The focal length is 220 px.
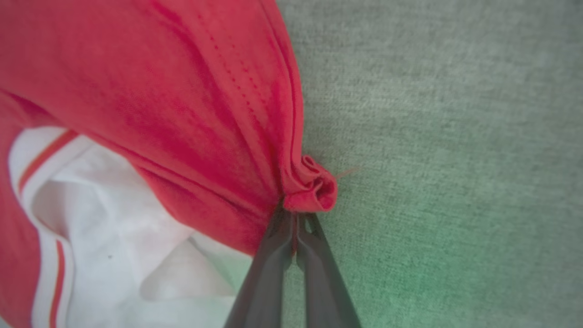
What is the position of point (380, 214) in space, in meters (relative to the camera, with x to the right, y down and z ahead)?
(0.031, 0.018, 0.079)

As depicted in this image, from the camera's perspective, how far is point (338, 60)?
0.225 ft

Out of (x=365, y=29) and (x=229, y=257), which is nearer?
(x=365, y=29)

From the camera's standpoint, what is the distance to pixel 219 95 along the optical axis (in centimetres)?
7.4

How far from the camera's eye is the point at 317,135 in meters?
0.07

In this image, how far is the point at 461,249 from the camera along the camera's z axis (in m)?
0.08

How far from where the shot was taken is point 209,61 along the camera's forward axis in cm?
7.0

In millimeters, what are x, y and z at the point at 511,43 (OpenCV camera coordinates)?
(63, -34, 61)

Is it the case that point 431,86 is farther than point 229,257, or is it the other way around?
point 229,257

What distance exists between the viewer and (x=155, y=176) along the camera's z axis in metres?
0.08

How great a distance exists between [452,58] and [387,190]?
4.4 cm

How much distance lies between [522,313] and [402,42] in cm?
11.0

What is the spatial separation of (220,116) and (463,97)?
76mm

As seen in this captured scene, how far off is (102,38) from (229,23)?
0.144 feet

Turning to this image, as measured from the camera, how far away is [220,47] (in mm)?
68

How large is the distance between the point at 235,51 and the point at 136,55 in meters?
0.03

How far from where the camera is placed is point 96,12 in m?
0.07

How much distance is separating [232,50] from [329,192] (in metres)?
0.06

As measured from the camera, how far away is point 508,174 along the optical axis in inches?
2.73

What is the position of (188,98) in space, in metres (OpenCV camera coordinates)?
(-0.034, -0.022, 0.075)

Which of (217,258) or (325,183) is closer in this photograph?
(325,183)
